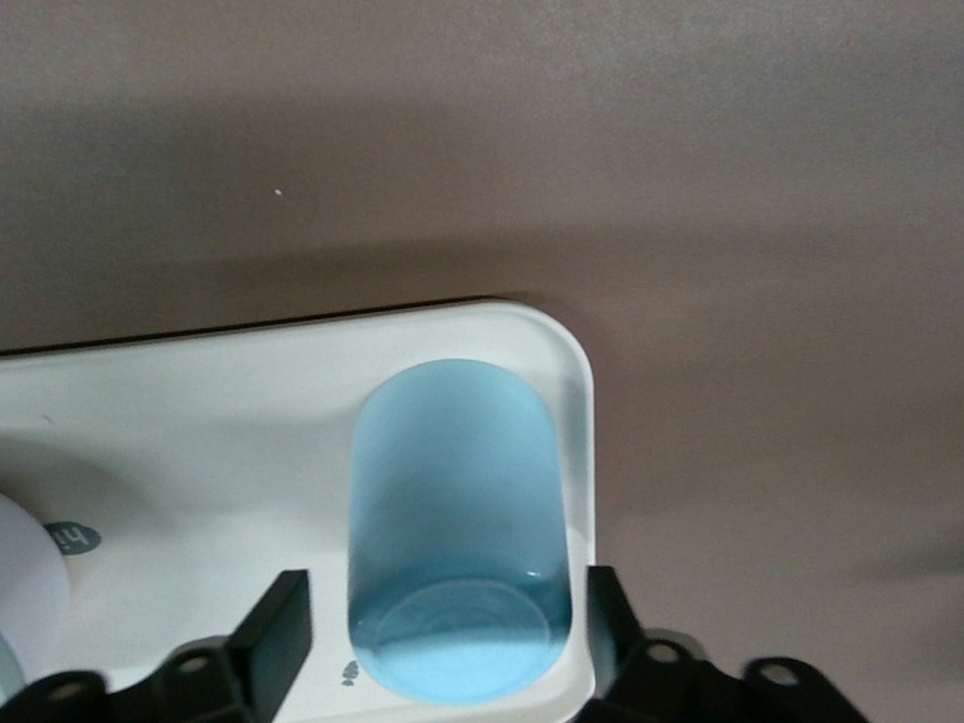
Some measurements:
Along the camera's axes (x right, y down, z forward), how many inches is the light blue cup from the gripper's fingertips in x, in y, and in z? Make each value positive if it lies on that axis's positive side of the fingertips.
(0.1, -1.0, -1.0)
